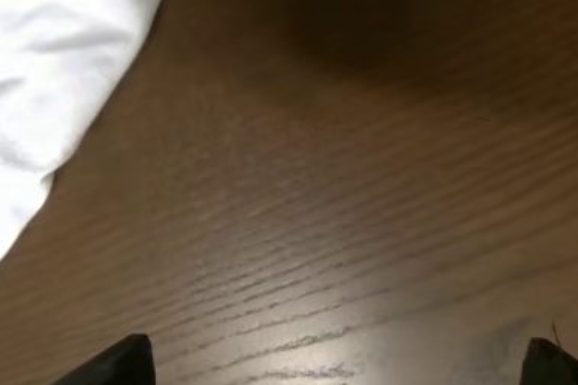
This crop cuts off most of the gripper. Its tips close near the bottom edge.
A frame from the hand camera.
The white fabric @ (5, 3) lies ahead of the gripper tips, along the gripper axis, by 5 inches.
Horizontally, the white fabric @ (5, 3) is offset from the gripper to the left.
